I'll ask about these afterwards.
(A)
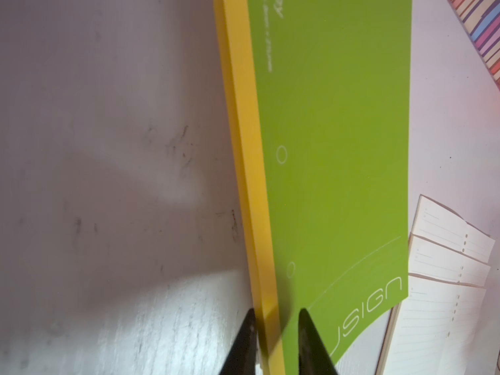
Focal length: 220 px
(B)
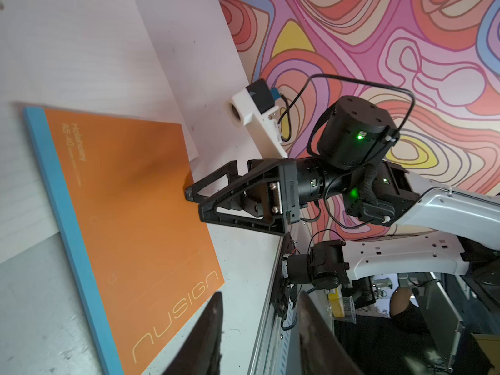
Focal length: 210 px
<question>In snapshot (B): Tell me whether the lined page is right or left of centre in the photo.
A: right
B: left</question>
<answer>B: left</answer>
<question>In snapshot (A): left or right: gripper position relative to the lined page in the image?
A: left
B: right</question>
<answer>A: left</answer>
